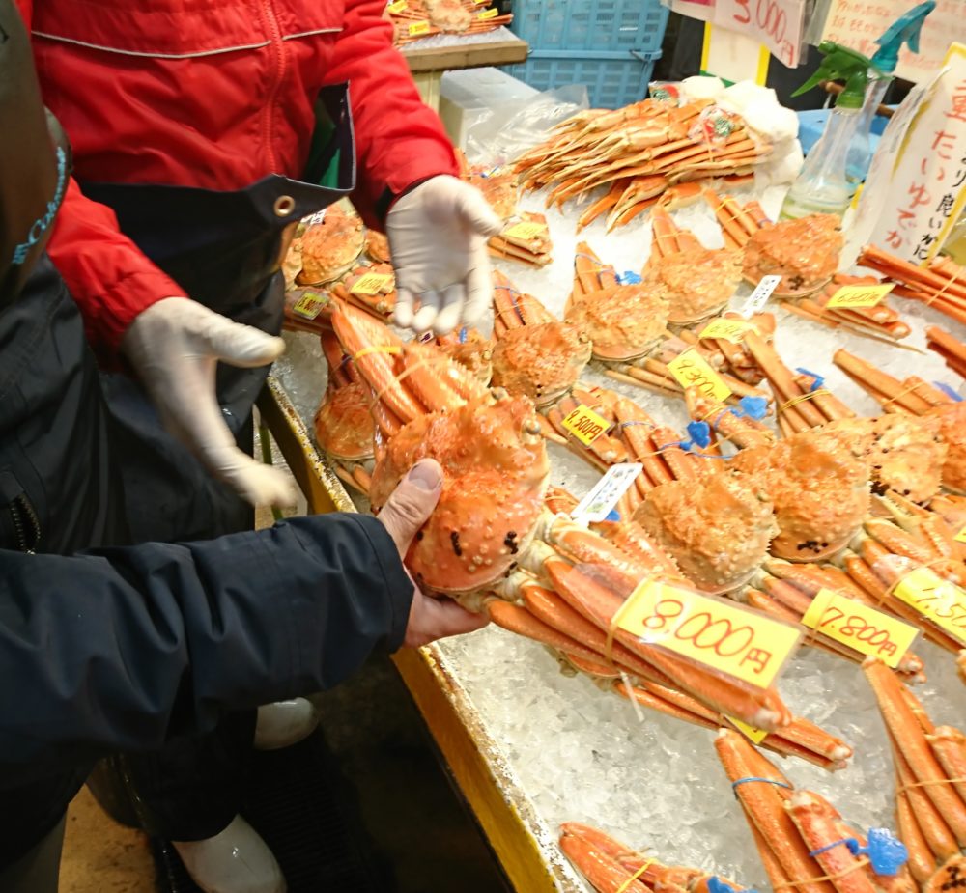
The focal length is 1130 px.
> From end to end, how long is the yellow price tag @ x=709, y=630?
10.5 cm
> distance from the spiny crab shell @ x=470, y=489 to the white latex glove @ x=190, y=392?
21.2 cm
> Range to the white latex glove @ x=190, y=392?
80.9 cm
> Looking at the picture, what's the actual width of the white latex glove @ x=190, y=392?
10.1 cm
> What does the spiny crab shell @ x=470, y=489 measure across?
12.3 cm
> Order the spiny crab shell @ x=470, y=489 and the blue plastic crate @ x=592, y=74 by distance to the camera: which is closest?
the spiny crab shell
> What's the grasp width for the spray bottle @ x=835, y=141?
9.8 cm
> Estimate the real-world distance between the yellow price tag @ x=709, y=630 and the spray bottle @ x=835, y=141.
95.2 cm
